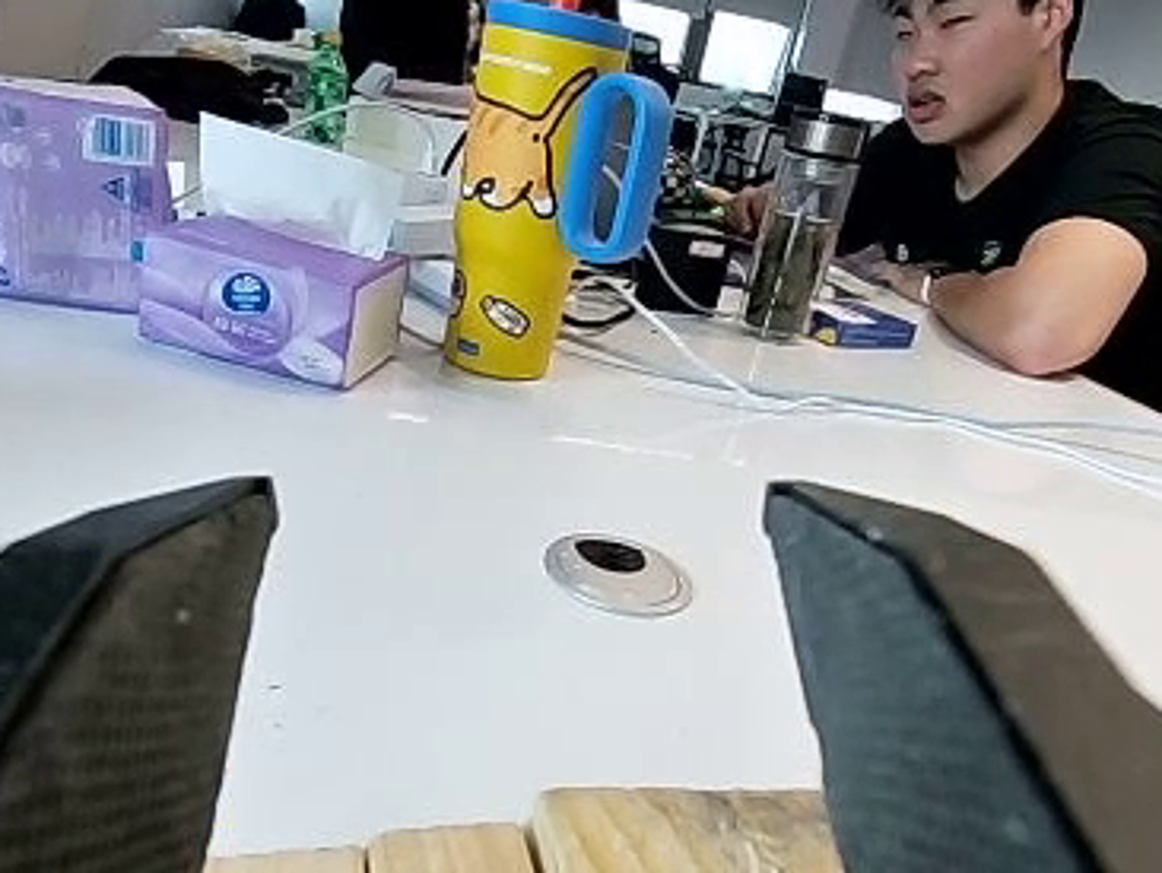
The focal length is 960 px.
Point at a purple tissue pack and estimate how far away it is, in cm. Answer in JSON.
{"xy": [68, 182], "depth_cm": 51.1}
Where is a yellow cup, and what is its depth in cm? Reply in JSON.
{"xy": [547, 77], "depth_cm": 51.0}
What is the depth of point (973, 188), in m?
1.097
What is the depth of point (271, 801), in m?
0.230
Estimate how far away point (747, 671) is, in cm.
32.5
